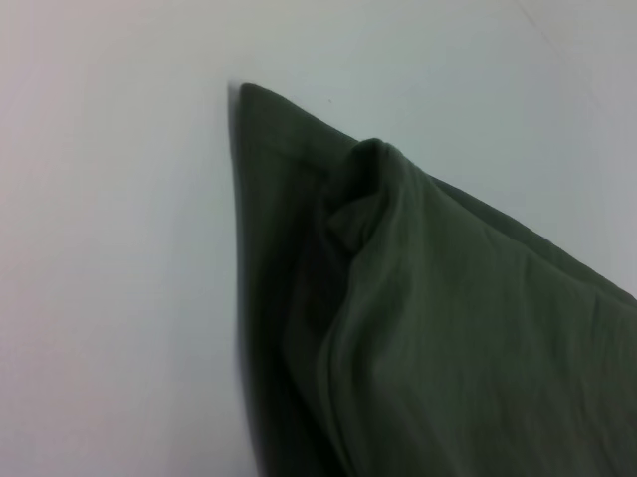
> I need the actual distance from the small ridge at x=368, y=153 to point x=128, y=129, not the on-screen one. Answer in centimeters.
8.2 cm
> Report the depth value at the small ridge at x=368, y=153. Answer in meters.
0.212 m
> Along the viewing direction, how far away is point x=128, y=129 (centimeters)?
17.2 cm
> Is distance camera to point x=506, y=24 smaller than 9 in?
nope
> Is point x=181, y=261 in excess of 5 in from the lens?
yep
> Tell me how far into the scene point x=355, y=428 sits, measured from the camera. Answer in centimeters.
20.2 cm
